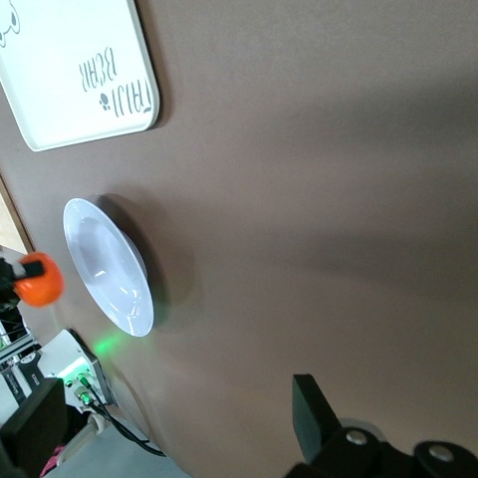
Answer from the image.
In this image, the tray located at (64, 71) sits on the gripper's left.
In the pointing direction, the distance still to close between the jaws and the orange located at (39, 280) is 36.0 centimeters.
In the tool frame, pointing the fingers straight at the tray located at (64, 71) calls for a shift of 15.9 centimeters left and 23.0 centimeters up.
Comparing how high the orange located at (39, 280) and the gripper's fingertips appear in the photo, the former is higher.
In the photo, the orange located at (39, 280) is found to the left of the gripper.
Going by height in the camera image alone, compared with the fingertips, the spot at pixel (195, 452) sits lower.
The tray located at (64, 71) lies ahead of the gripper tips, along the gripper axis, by 33.5 centimeters.
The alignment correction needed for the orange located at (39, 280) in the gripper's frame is 21.3 centimeters left and 3.6 centimeters down.
